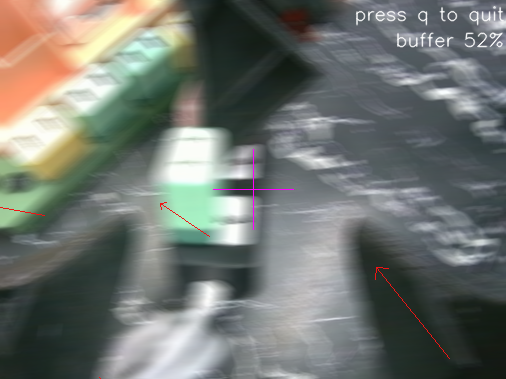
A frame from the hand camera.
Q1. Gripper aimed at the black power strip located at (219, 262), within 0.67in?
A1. No.

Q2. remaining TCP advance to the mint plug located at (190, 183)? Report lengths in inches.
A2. 0.7

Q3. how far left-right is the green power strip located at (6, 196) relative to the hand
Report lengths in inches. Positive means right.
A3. -6.7

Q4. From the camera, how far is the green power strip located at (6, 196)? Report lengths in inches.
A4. 10.2

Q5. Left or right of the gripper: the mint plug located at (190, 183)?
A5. left

